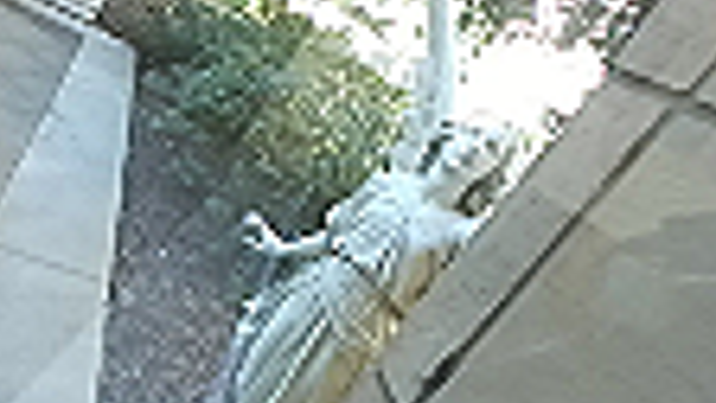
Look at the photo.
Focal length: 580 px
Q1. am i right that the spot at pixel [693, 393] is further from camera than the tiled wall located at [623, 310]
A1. No.

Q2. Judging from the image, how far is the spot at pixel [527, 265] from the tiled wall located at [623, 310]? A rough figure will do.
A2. About 9 centimeters.

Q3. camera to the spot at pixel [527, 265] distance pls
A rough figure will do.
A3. About 51 centimeters.

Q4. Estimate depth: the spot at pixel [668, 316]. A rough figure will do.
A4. About 41 centimeters.

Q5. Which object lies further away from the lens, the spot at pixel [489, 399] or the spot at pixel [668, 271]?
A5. The spot at pixel [489, 399].

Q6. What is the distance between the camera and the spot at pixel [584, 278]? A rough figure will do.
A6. About 47 centimeters.

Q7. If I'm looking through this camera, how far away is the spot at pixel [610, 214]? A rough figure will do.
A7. About 47 centimeters.

